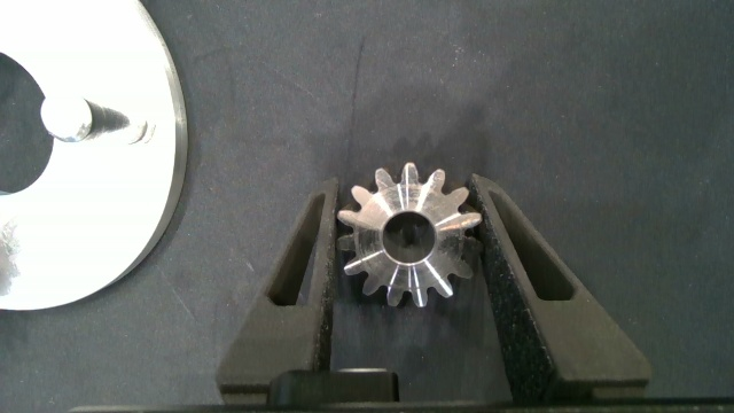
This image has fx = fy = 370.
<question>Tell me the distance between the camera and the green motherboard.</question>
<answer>Green motherboard not found</answer>
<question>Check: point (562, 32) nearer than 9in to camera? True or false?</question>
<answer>True</answer>
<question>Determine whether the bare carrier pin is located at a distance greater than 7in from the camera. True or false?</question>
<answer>False</answer>
